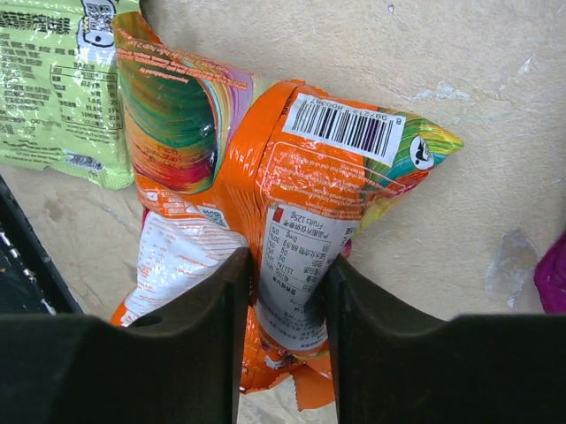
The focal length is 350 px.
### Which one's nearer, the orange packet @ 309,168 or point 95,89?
The orange packet @ 309,168 is closest.

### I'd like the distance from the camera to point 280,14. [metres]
I'd say 0.137 metres.

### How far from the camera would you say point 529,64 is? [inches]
That's 4.9 inches.

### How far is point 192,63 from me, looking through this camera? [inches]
4.6 inches or so.

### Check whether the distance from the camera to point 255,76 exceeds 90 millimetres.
yes

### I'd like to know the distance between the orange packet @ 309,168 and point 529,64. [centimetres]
Just about 9.1 centimetres.

